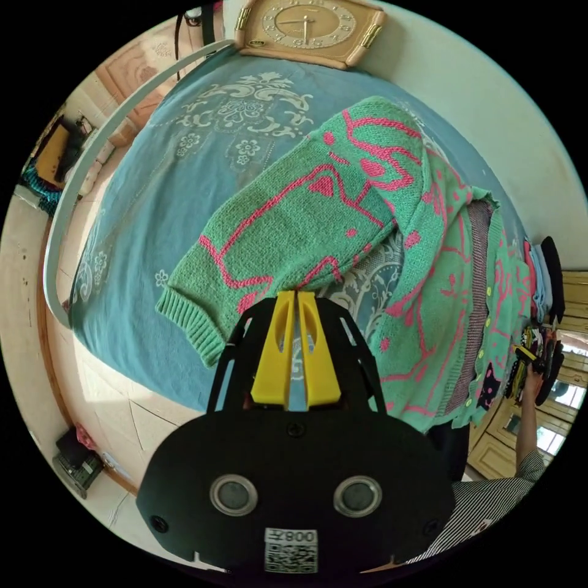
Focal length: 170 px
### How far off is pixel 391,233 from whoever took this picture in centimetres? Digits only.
25.3

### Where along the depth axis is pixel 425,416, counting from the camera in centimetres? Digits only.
25.8

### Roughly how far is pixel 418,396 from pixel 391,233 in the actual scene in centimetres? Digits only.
31.2

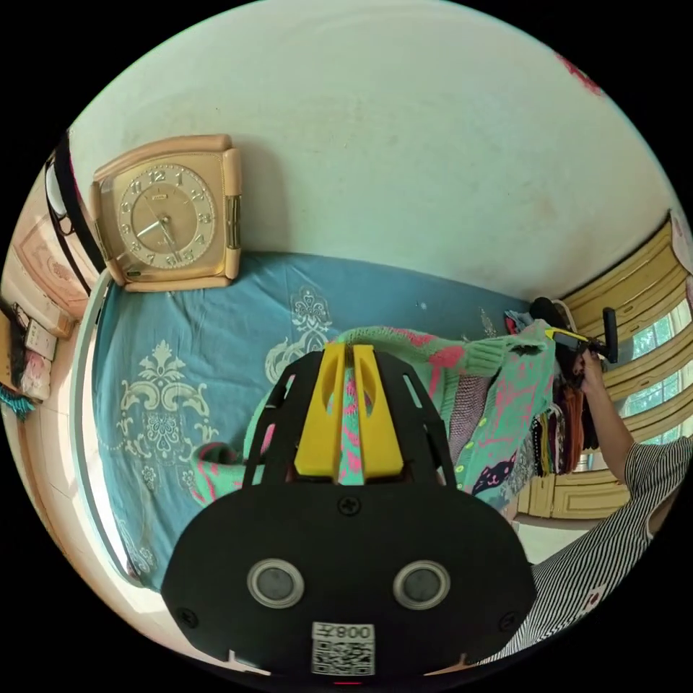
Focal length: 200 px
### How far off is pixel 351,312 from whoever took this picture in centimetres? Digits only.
58.3

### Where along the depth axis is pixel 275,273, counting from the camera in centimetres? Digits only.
53.7

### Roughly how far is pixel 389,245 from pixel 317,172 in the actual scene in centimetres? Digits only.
33.2

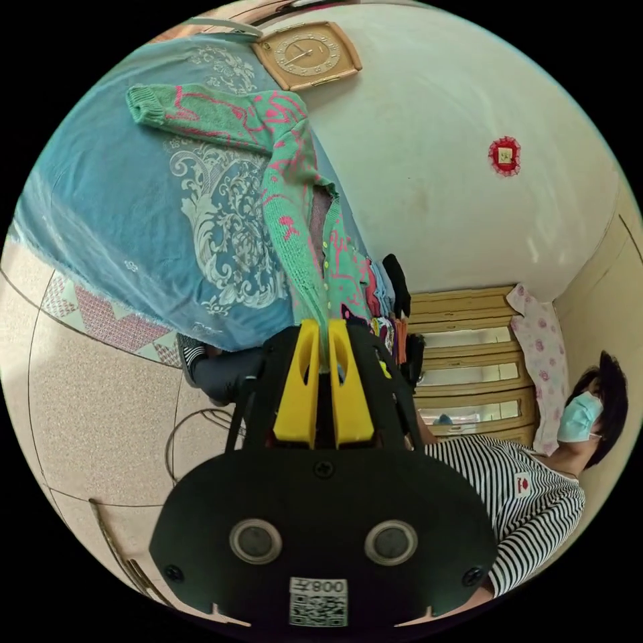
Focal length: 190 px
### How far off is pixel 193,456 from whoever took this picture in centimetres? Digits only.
65.2

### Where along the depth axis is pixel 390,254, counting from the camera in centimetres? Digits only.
135.0

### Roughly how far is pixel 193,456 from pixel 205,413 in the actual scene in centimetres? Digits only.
24.0

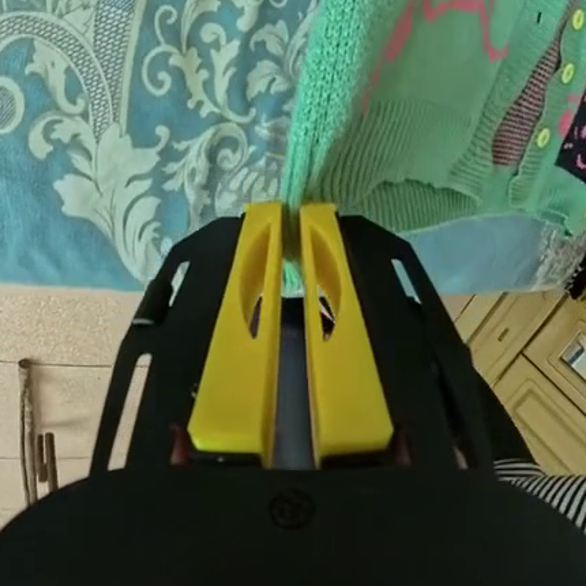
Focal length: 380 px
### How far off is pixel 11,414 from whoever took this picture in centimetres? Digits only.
112.1

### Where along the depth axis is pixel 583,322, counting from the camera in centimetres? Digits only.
162.3

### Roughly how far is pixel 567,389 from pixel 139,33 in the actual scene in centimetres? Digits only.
222.1

